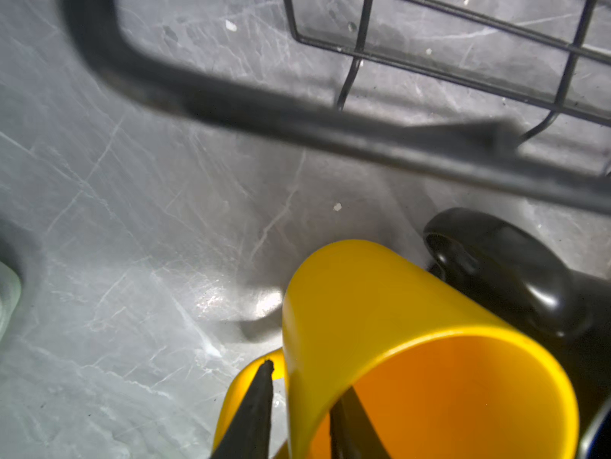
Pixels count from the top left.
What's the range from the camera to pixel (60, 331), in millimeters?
146 millimeters
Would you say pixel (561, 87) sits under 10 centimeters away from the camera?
no
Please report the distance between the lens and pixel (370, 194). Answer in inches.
6.0 inches
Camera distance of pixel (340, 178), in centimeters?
14.9 centimeters
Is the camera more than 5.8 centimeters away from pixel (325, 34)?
yes
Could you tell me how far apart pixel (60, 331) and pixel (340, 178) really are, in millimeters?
183 millimeters
